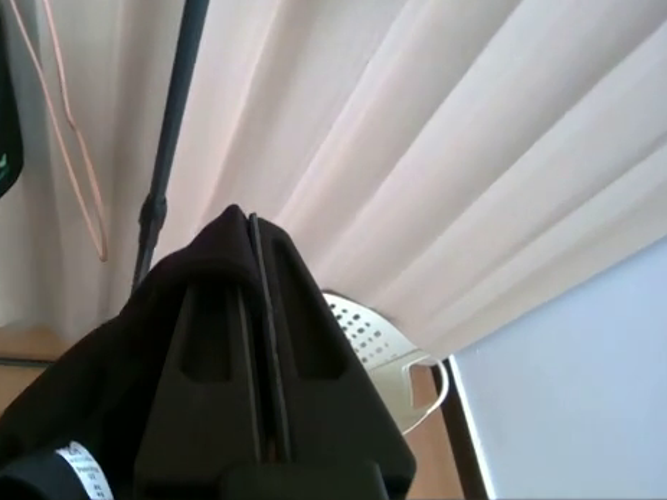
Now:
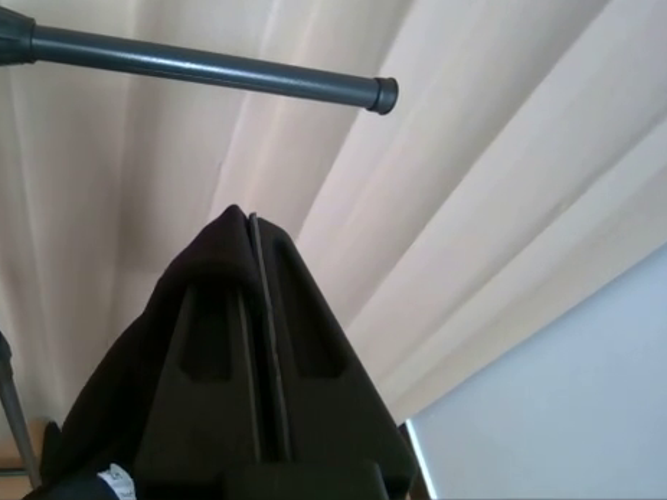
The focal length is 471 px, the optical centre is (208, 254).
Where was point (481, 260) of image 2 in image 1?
[569, 190]
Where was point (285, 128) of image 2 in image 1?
[426, 37]
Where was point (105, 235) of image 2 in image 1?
[222, 138]
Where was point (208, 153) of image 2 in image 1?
[355, 53]
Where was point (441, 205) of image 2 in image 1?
[549, 128]
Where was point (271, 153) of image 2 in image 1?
[405, 61]
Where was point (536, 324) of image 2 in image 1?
[602, 265]
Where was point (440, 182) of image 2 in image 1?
[554, 104]
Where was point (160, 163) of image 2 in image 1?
[301, 63]
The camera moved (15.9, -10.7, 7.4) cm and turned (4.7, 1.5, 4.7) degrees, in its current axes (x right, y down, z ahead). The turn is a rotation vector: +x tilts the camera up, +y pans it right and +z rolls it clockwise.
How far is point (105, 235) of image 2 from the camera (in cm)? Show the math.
Match in image 1: (222, 138)
Lens distortion: small
Corrected for the turn = (222, 138) rotated by (-4.7, -1.5, -4.7) degrees = (202, 178)
Parallax in x = 202 − 105 = 97 px
Pixels from centre = 202 − 208 = -6 px
Depth = (focal length × move right − pixels from centre × move ahead) ÷ parallax = (471 × 15.9 − (-6) × 7.4) ÷ 97 = (7488.9 − (-44.4)) ÷ 97 = 7533.3 ÷ 97 = 77.7 cm
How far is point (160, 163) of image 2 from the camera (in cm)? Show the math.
Match in image 1: (301, 63)
Lens distortion: small
Corrected for the turn = (301, 63) rotated by (-4.7, -1.5, -4.7) degrees = (272, 101)
Parallax in x = 272 − 160 = 112 px
Pixels from centre = 272 − 208 = 64 px
Depth = (focal length × move right − pixels from centre × move ahead) ÷ parallax = (471 × 15.9 − 64 × 7.4) ÷ 112 = (7488.9 − 473.6) ÷ 112 = 7015.3 ÷ 112 = 62.6 cm
